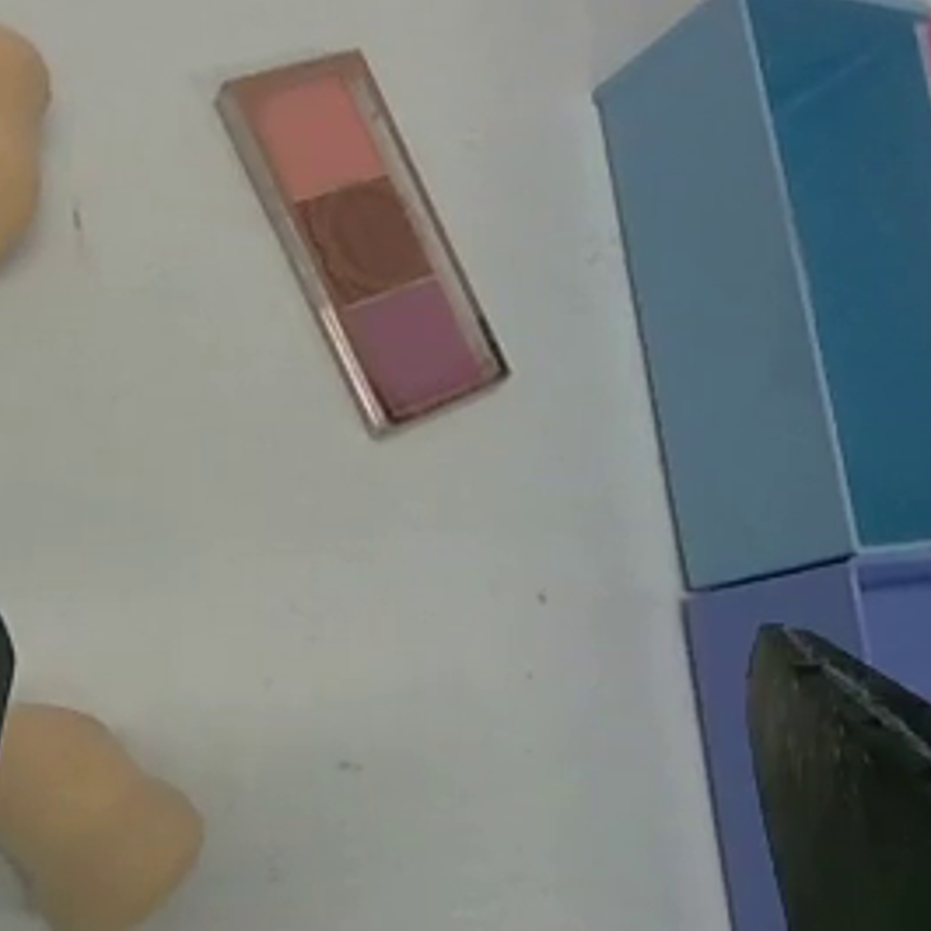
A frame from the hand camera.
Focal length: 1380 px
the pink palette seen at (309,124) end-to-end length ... 10.4cm
